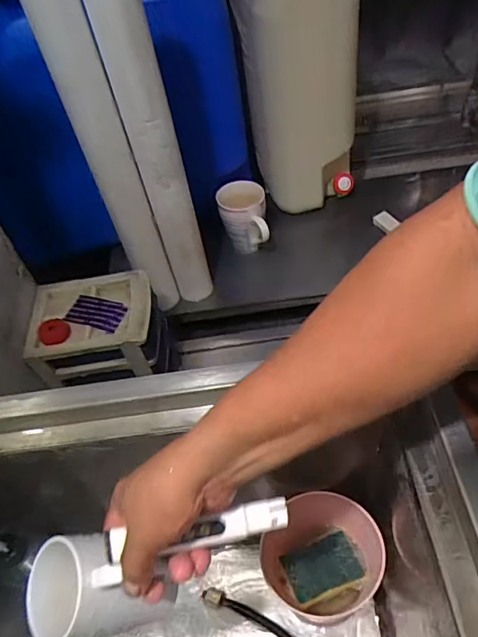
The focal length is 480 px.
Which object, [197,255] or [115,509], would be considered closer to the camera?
[115,509]

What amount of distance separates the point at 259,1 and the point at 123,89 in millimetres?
303

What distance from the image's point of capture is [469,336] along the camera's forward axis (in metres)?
0.275

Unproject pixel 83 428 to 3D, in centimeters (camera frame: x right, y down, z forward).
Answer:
(-15.4, 11.1, 48.4)

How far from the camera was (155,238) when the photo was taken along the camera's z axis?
30.84 inches

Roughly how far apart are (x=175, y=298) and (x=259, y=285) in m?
0.155

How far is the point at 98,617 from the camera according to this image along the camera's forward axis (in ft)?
1.140

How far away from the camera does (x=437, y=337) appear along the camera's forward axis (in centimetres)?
27.6

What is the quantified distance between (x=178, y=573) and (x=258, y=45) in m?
0.802

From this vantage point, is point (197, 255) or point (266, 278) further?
point (266, 278)

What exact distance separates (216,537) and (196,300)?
564 millimetres

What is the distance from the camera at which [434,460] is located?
40.1 centimetres

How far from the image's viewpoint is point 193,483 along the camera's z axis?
31.3 centimetres

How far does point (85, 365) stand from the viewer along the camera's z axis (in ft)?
2.229

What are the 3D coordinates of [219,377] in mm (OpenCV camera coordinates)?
(-18, 59, 467)

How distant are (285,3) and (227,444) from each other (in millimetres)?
715

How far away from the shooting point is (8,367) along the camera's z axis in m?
0.606

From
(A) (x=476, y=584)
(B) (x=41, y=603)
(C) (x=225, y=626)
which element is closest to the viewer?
(A) (x=476, y=584)

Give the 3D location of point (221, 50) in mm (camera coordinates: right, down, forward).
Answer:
(-26, -423, 838)

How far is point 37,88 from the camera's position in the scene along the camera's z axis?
0.799 m

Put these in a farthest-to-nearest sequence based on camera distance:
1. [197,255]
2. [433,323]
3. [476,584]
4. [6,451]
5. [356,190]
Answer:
[356,190]
[197,255]
[6,451]
[476,584]
[433,323]

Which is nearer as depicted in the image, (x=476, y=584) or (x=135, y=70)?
(x=476, y=584)

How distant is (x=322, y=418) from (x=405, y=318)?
81mm
